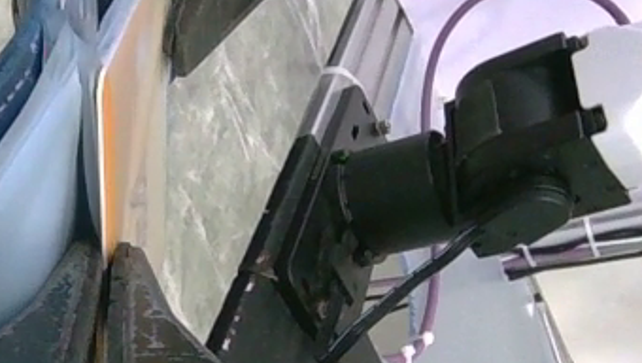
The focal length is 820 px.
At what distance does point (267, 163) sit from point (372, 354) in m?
0.13

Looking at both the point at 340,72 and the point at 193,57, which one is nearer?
the point at 193,57

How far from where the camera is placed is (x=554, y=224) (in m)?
0.43

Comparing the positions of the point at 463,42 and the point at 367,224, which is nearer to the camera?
the point at 367,224

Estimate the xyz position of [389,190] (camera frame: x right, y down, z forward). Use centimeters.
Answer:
(3.4, 0.4, 45.8)

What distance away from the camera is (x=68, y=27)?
0.397 feet

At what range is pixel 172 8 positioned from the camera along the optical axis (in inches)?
6.34

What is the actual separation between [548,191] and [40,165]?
333mm

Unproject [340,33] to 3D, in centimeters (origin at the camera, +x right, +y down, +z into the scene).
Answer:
(1.2, -10.8, 60.8)

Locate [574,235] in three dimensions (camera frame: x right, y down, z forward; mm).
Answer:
(219, 47, 791)

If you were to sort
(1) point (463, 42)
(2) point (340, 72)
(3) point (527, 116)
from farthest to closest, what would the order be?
1. (1) point (463, 42)
2. (2) point (340, 72)
3. (3) point (527, 116)

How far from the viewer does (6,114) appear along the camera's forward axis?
0.360ft

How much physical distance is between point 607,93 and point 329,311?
16.3cm

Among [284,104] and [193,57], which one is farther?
[284,104]

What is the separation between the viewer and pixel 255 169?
423 mm

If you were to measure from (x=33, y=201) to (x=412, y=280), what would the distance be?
326 millimetres

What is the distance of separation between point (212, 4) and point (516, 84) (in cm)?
29.1

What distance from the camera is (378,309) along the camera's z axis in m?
0.42

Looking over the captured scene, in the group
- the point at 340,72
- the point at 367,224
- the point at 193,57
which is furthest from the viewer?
the point at 340,72

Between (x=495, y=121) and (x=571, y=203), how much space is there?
51 mm

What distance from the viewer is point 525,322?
826 millimetres

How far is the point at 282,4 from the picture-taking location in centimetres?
51.0

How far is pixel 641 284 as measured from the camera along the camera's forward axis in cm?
105.2
